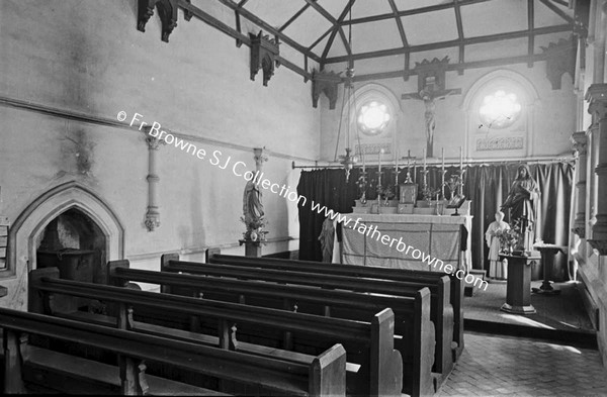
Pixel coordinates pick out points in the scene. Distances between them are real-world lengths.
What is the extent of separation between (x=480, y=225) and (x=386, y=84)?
14.1 feet

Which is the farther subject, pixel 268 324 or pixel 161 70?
pixel 161 70

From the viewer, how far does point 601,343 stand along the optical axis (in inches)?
181

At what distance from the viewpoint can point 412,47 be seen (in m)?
11.0

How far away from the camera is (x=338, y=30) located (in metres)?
11.1

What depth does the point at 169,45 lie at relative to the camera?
718 centimetres

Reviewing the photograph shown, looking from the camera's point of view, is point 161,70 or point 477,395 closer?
point 477,395

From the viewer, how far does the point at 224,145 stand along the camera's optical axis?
27.5 ft

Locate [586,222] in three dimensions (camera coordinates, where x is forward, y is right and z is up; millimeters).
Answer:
(5793, 3606, -310)

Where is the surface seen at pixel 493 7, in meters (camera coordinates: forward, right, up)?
(9.73, 4.06, 4.09)

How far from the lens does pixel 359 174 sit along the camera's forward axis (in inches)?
408

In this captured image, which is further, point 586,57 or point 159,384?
point 586,57

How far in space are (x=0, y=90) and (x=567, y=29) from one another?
1016 centimetres

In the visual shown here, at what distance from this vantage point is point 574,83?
30.6ft

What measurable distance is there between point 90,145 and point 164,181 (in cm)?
139

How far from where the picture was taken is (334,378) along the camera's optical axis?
1.83 metres

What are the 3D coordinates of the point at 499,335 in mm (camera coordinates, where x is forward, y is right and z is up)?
(5453, 2350, -1652)

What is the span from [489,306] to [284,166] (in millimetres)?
5565

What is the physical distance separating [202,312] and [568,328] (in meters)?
4.45

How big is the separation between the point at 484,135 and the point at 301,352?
886 cm

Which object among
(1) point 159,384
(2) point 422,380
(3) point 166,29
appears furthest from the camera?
(3) point 166,29

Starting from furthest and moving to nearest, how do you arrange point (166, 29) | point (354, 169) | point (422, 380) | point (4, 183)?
point (354, 169) > point (166, 29) > point (4, 183) > point (422, 380)

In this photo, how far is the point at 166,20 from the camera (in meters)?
7.02
